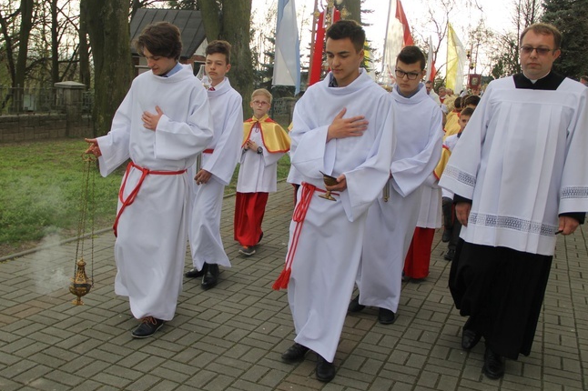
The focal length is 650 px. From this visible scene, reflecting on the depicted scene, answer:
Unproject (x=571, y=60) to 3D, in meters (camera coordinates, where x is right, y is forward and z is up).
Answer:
(15.68, 36.89, 7.66)

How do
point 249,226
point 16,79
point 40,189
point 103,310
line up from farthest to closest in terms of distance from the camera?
1. point 16,79
2. point 40,189
3. point 249,226
4. point 103,310

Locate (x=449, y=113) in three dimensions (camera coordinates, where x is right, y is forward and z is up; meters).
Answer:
(2.59, 10.85, 1.38)

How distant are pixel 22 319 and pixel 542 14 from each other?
138 feet

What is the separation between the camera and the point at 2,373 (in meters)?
3.91

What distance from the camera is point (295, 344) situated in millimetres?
4438

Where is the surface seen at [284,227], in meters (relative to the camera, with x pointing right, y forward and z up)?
(-0.13, 8.79, -0.44)

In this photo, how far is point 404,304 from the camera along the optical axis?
5.77 m

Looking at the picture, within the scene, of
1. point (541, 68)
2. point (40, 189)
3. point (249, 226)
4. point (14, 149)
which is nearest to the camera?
point (541, 68)

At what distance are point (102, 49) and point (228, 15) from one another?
2749mm

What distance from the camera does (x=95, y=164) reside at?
490 inches

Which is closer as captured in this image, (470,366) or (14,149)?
(470,366)

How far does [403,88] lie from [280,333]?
7.61 feet

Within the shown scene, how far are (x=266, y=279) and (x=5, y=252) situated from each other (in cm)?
277

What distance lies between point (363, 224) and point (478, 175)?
2.71 feet

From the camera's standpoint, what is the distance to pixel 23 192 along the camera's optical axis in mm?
9770

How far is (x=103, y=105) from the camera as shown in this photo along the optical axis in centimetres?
1225

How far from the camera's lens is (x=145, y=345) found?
4483 mm

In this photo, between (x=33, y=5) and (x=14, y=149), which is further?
(x=33, y=5)

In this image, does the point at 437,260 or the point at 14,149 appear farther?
the point at 14,149

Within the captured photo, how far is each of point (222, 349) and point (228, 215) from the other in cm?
487

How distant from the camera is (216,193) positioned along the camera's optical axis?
5.93 meters

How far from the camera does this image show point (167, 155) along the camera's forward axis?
4.57 meters
